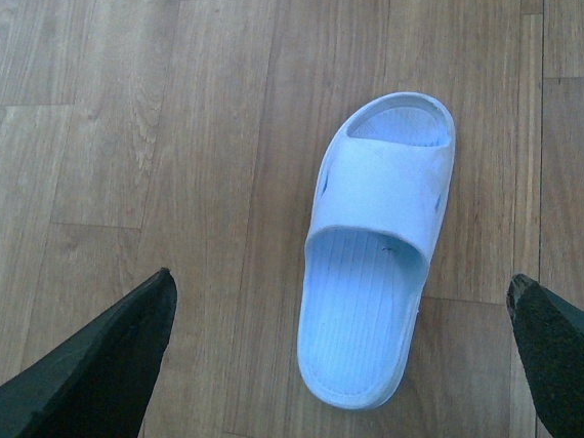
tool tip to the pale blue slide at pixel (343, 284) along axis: 0.145 meters
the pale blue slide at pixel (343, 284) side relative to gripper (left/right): right
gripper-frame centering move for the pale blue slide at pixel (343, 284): 0.022 meters right and 0.132 meters down
